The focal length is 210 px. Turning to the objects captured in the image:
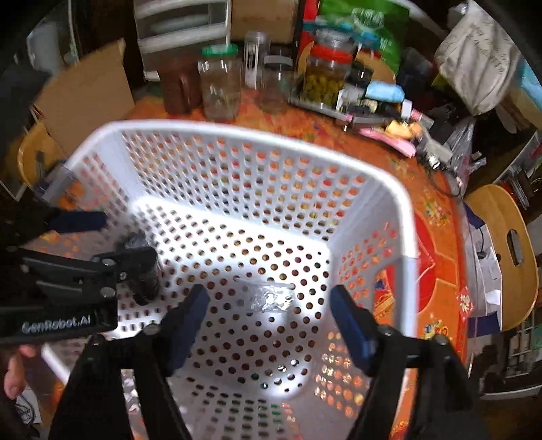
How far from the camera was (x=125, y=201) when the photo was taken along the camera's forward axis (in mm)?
227

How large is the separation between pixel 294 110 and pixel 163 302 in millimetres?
424

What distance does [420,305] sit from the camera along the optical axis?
0.219 meters

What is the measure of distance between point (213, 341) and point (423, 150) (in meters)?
0.533

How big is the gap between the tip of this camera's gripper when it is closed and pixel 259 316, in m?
0.084

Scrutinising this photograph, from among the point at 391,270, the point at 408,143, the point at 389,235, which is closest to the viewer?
the point at 389,235

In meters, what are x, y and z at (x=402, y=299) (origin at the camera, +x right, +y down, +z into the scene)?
(0.078, 0.039, 0.100)

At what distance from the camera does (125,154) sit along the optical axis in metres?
0.186

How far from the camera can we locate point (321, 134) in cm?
35.6

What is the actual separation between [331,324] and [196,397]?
141 millimetres

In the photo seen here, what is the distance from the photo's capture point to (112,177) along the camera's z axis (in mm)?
191

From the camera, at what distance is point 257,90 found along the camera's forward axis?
0.418 metres

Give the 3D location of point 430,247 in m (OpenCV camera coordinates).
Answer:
(0.260, 0.024, 0.262)

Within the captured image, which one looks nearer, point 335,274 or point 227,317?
point 227,317

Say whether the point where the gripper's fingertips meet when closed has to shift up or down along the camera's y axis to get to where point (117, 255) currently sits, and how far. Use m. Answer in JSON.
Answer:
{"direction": "up", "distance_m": 0.023}

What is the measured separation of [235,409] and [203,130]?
22.8 centimetres

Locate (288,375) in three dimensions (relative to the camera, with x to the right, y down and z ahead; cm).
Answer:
(2.0, 14.2, 17.2)

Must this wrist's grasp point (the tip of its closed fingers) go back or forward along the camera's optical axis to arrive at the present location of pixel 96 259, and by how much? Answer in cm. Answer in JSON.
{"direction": "back", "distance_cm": 4.5}

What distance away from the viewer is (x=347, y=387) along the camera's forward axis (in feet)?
0.368

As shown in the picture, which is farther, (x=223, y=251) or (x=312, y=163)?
(x=223, y=251)

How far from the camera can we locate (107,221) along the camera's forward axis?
8.00 inches

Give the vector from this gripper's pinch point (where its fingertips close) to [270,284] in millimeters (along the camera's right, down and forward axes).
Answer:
(0, 17, 82)

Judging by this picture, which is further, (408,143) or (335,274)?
(408,143)

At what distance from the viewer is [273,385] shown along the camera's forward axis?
16.5 centimetres

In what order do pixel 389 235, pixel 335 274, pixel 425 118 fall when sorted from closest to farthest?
pixel 389 235, pixel 335 274, pixel 425 118

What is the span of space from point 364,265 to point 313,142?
0.263 metres

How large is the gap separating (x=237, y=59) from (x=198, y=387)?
0.445 metres
